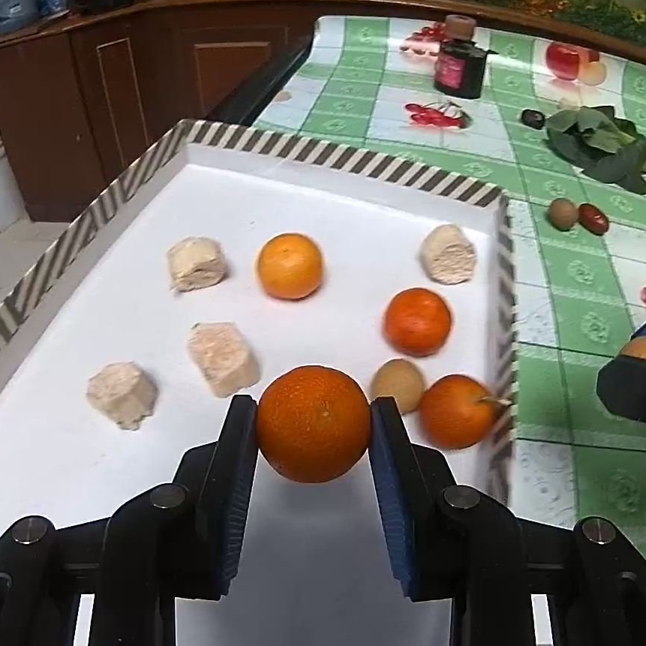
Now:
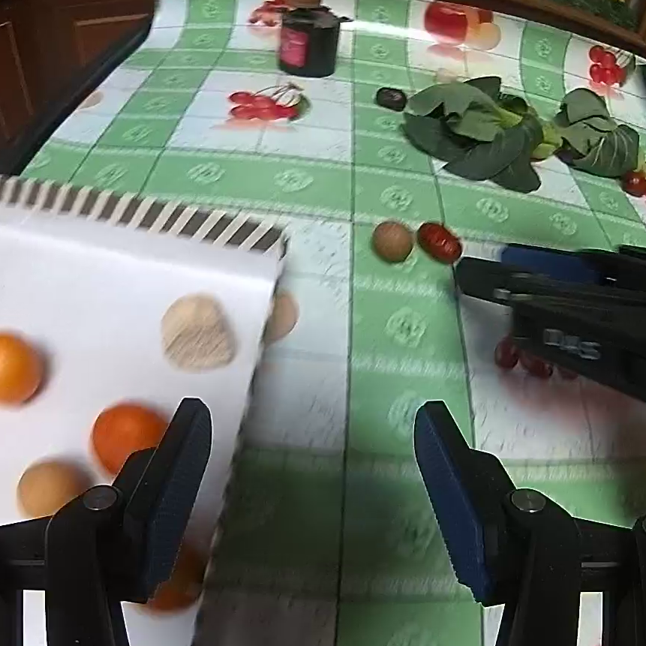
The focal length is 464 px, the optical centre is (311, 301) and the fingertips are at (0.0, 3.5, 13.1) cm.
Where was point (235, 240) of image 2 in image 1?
[463, 196]
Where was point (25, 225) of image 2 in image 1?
[270, 174]
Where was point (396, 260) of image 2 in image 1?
[565, 229]
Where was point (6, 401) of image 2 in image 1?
[282, 297]
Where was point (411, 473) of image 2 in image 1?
[604, 364]
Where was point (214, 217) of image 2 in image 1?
[451, 176]
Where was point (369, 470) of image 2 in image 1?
[576, 361]
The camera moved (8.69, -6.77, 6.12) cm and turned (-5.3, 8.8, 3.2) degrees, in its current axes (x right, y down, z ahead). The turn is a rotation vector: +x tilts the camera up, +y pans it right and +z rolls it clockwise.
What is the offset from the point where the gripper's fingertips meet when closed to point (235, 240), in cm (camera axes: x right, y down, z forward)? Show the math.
Same point in image 1: (463, 196)
Lens distortion: too large to triangulate
Depth ≈ 22.1 cm
Right of the camera = (x - centre x) × depth / focal length = (235 - 311) × 22.1 / 464 = -3.6 cm
Down from the camera = (y - centre y) × depth / focal length = (240 - 301) × 22.1 / 464 = -2.9 cm
Offset = (right, down, depth) - fingertips = (-3.6, -2.9, 22.1) - (0.0, 3.5, 13.1) = (-3.6, -6.4, 9.0) cm
Would closing now pinch that exact spot? no
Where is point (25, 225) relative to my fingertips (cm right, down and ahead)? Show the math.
Same point in image 1: (270, 174)
Lens distortion: too large to triangulate
Depth ≈ 23.0 cm
Right of the camera ≈ -16.6 cm
Down from the camera ≈ -4.4 cm
Offset = (right, down, depth) - fingertips = (-16.6, -4.4, 23.0) - (0.0, 3.5, 13.1) = (-16.6, -7.9, 9.9) cm
Would closing now pinch that exact spot? no
